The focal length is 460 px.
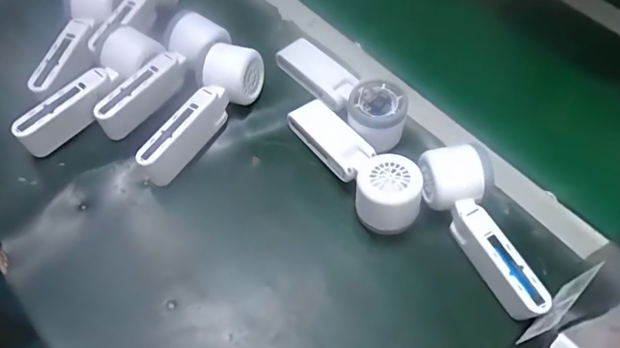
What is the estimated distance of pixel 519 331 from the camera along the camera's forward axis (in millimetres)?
383

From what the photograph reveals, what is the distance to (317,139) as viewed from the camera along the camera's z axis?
1.478ft

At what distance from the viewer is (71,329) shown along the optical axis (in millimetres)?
352

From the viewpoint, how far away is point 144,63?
45.9 centimetres

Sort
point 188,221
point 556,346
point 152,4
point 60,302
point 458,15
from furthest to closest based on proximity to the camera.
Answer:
point 458,15 > point 152,4 > point 188,221 > point 60,302 > point 556,346

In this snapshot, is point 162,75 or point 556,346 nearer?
point 556,346

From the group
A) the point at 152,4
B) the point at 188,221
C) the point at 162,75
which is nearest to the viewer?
the point at 188,221

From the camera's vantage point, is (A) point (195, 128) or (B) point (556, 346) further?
(A) point (195, 128)

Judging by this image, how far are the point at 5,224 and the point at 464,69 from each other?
0.570 meters

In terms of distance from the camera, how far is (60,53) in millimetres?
454

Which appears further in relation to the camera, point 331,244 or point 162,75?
point 162,75

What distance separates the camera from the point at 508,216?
434mm

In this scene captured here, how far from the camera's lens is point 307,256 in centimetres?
41.0

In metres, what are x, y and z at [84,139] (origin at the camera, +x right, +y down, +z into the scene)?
(-0.224, -0.035, 0.453)

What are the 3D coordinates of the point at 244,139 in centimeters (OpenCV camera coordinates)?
(-6.7, -3.5, 47.1)

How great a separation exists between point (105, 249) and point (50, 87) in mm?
171

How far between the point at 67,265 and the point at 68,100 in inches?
6.17

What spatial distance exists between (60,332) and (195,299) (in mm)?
104

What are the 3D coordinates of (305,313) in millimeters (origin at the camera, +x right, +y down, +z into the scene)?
(-4, 119, 386)

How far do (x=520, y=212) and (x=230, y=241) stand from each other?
0.278 meters

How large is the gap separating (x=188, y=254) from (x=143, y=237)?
0.143ft

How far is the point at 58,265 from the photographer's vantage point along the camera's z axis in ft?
1.256

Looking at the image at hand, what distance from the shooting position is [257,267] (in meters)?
0.405
